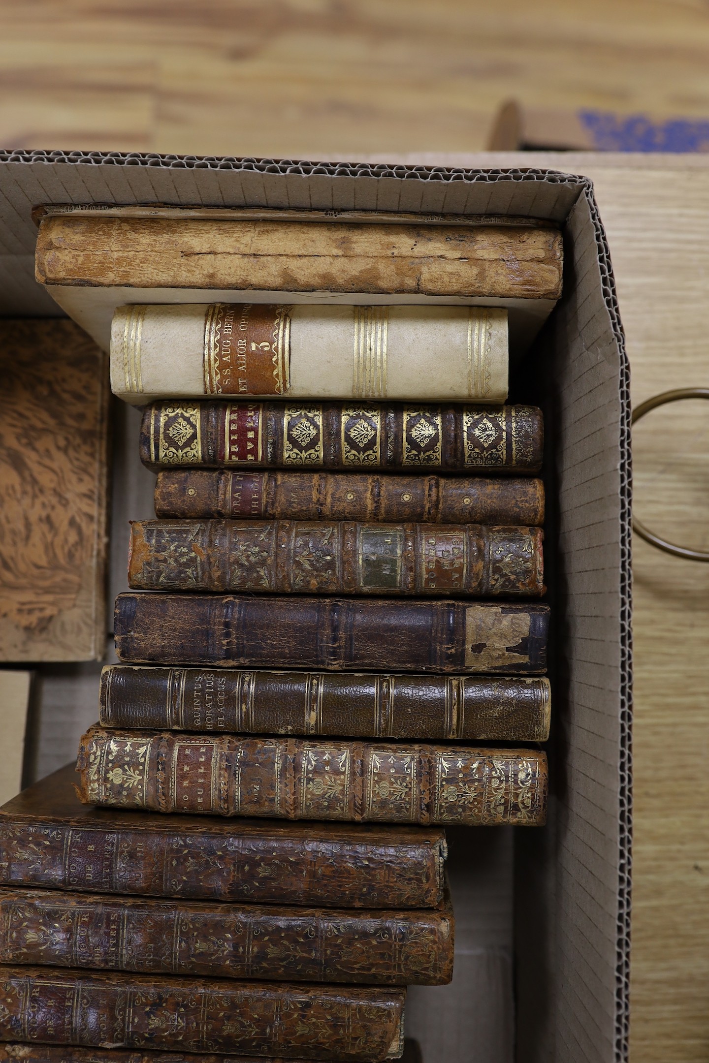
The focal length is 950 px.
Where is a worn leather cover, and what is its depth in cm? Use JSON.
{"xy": [303, 255], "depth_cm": 38.7}
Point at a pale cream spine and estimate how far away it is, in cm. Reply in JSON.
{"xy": [324, 352], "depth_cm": 39.7}
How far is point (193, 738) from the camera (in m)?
0.398
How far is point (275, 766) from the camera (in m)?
0.391
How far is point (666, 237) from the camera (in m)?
0.484
